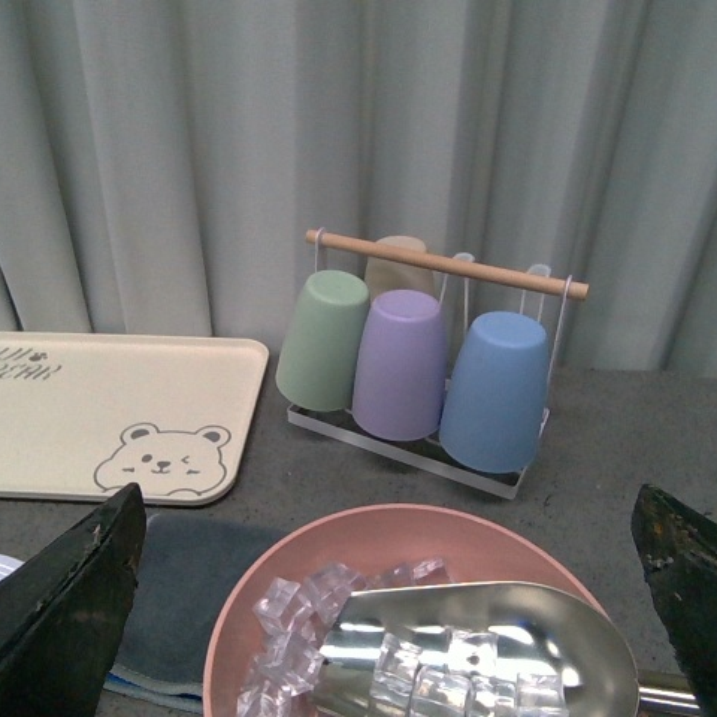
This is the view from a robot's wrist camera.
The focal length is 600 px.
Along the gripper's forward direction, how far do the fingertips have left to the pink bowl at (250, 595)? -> Estimated 0.136 metres.
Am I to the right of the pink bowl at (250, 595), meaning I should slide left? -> yes
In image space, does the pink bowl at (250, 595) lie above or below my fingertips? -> In the picture, the pink bowl at (250, 595) is below the fingertips.
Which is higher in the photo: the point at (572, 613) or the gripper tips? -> In the photo, the gripper tips appear higher than the point at (572, 613).
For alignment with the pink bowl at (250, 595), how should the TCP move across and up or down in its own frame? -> You'd move 0.050 metres left and 0.193 metres down.
